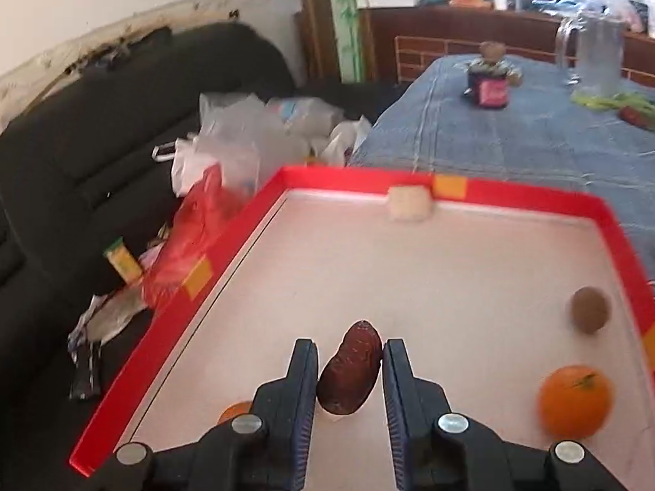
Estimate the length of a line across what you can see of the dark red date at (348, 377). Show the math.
Physical size ≈ 3.0 cm
Opposite edges: (328, 412), (377, 331)
Size in the image = √((377 - 328)² + (412 - 331)²) = 95 px
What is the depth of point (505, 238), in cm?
25.3
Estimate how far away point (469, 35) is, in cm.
100.2
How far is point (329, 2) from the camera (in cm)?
130.5
